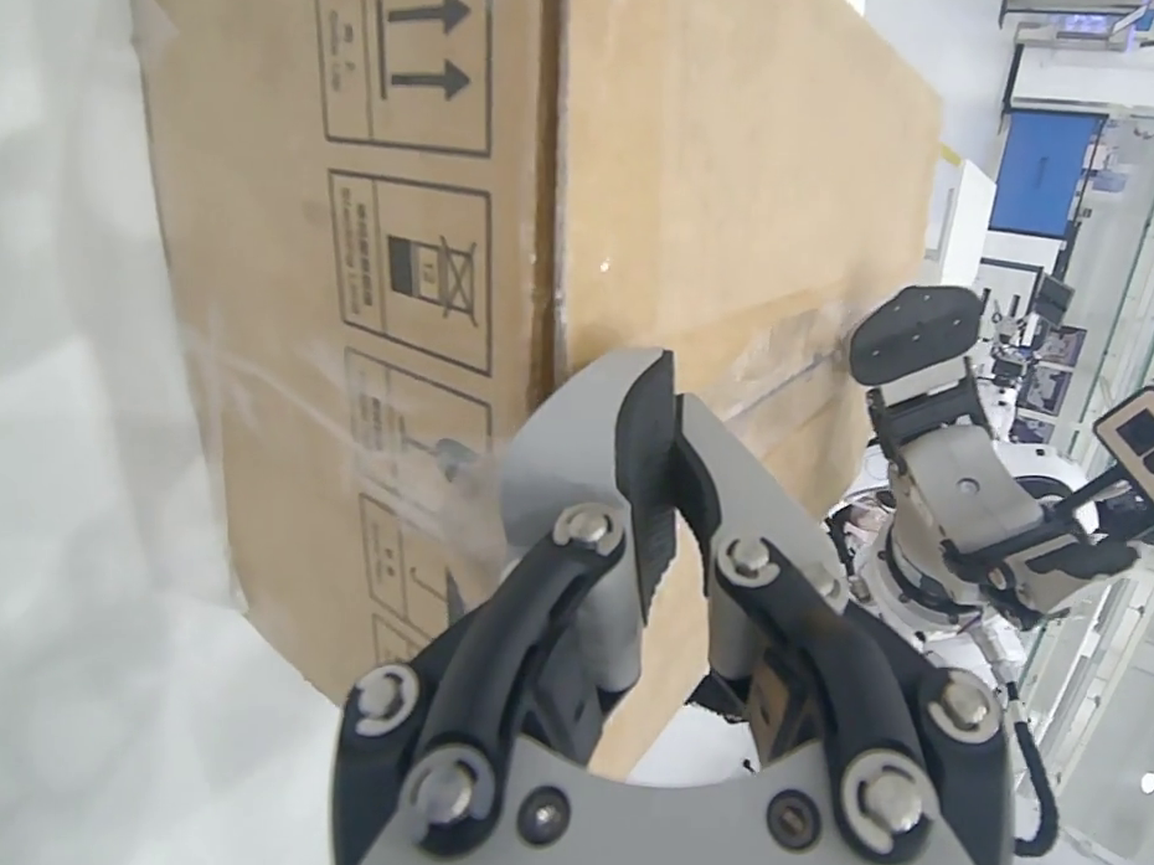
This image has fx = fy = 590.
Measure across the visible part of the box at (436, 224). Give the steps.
Real span: about 25.2 cm
Edges: (181, 323), (889, 49)
Span in the image = sqrt((889 - 181)^2 + (323 - 49)^2) = 759 px
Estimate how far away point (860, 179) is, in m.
0.214
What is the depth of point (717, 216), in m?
0.137
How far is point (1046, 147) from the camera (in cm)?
548.7
